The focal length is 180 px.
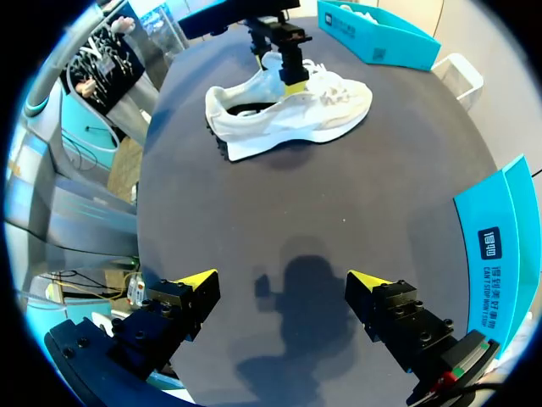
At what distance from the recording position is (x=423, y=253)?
219 millimetres

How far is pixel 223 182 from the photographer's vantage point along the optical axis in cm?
28.8

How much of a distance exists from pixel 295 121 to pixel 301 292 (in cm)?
24.4

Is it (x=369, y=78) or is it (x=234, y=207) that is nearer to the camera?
(x=234, y=207)

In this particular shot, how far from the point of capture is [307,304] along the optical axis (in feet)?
0.746

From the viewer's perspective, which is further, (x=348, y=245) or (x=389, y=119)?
(x=389, y=119)

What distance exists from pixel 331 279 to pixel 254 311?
0.406 feet

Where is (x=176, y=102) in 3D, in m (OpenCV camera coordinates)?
(-0.305, -0.304, 0.376)

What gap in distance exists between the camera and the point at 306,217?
257 millimetres

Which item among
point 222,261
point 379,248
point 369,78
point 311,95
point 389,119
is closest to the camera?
point 311,95

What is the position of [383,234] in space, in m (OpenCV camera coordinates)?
(0.151, 0.039, 0.237)

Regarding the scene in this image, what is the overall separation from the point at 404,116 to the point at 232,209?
394mm

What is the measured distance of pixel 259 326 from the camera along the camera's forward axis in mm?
226

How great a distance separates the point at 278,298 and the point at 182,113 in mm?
465

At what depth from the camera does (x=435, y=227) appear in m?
0.224

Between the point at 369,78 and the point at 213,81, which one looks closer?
the point at 369,78

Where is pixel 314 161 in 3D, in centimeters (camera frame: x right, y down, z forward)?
(5.1, -7.6, 27.7)

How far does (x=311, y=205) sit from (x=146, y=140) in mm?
461

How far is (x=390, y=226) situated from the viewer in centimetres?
23.8

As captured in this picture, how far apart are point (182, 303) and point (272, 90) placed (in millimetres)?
296

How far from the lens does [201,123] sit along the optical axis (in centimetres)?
33.3

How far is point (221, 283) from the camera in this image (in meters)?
0.249

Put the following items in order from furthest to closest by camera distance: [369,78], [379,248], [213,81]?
[213,81]
[369,78]
[379,248]
